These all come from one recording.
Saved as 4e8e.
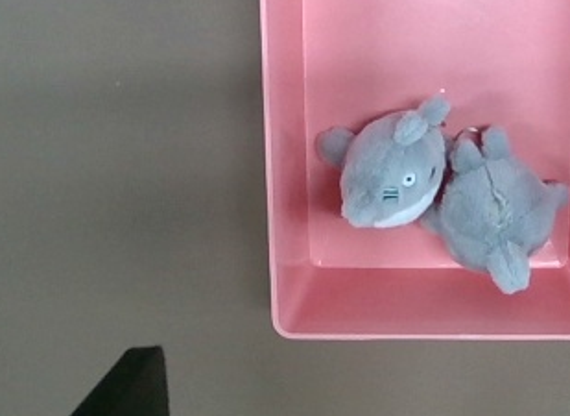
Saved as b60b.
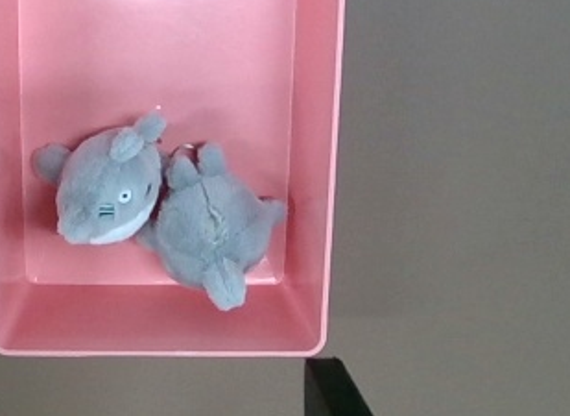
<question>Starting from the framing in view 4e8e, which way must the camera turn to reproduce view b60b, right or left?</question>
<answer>right</answer>
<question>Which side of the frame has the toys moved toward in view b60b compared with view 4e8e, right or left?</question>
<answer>left</answer>
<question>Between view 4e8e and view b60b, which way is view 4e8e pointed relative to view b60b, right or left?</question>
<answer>left</answer>
